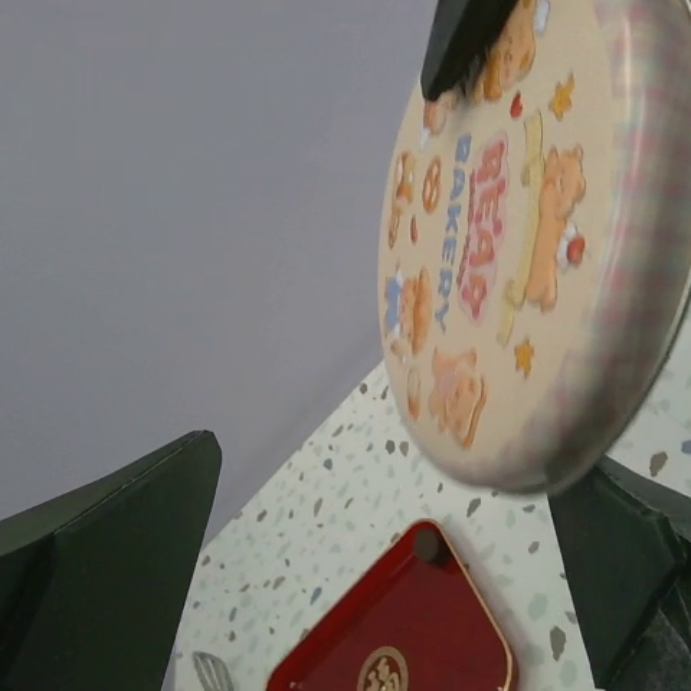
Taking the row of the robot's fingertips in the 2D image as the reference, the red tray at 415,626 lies below it.
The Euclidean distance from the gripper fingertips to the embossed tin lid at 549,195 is 77 mm.
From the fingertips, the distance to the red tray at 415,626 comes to 365 mm.
